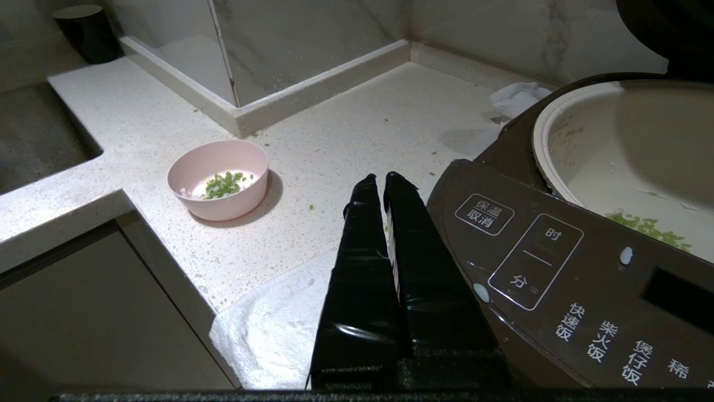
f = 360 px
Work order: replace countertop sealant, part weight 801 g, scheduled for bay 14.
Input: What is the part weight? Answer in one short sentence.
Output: The part weight is 801 g.
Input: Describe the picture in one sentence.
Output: A black gripper reaches over a speckled white kitchen counter with a pink bowl holding chopped greens, a white cloth, and an open rice cooker with Chinese-labelled controls.
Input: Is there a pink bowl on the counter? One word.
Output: Yes
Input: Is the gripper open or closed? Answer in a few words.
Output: Closed, or nearly so.
Input: What's the distance to the spot at (477, 200) from the camera position?
Output: 172mm
